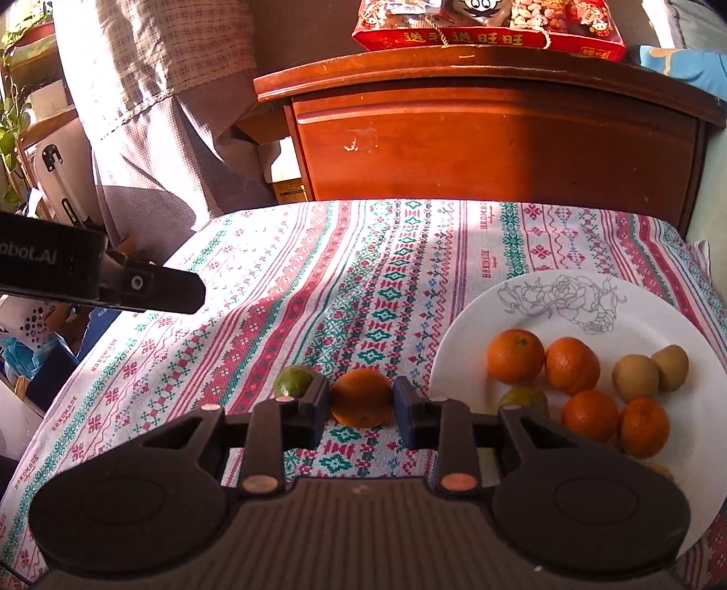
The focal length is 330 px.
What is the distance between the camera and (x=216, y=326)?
9.80 inches

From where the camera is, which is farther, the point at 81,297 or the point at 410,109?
the point at 410,109

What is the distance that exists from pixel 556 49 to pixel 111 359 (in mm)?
632

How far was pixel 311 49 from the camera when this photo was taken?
60.4cm

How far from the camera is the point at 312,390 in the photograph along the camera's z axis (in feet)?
0.39

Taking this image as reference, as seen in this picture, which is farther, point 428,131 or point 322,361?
point 428,131

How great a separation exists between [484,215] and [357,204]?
0.13 metres

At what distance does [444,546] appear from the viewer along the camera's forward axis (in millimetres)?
41

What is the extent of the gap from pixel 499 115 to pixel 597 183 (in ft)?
0.39

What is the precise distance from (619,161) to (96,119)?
75.6 centimetres

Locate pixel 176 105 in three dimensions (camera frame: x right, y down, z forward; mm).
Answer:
(-288, -315, 408)

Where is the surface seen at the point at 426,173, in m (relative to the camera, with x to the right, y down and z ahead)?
(0.069, -0.134, 0.320)

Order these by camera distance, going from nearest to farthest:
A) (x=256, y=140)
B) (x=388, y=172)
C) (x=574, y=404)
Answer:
(x=574, y=404), (x=388, y=172), (x=256, y=140)

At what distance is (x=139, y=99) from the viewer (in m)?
0.38

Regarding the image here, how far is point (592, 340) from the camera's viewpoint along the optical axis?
0.18m

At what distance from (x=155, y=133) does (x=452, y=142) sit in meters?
0.46

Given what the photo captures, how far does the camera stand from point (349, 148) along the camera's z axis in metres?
0.33

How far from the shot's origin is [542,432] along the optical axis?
2.85 inches

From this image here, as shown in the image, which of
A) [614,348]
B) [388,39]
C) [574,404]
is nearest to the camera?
[574,404]

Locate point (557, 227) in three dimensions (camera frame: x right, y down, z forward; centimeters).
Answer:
(18.7, -7.4, 27.3)

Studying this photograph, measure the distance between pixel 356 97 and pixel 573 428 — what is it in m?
0.32

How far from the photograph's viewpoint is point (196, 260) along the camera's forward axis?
1.134 ft
